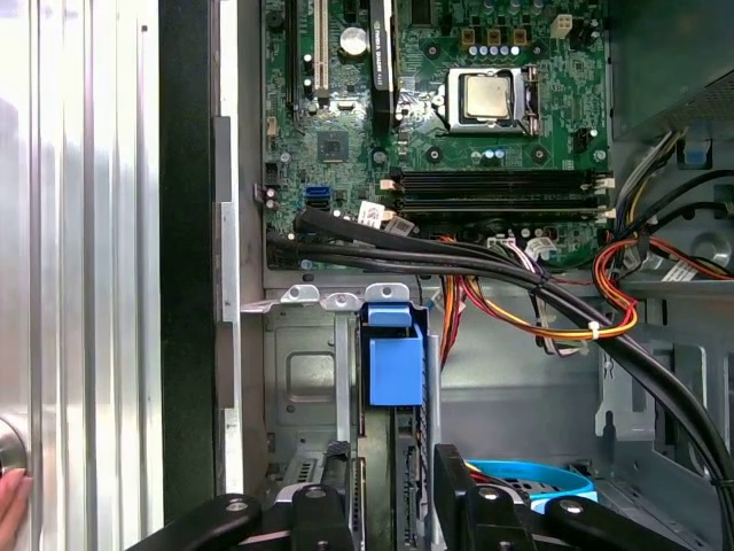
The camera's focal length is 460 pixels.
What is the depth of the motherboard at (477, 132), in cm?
32.6
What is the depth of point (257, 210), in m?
0.302
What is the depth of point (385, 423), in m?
0.182
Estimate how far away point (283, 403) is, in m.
0.328
